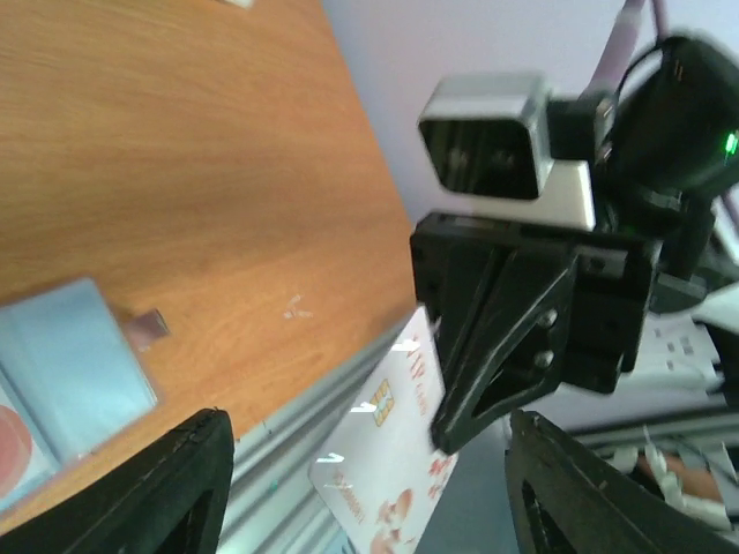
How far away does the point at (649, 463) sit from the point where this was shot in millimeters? 1087 millimeters
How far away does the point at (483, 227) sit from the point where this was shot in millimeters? 197 millimeters
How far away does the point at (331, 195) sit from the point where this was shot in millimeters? 594 millimeters
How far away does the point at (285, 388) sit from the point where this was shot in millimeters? 421 millimeters
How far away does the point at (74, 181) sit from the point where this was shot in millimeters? 316 millimeters
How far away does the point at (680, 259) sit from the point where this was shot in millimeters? 241 millimeters
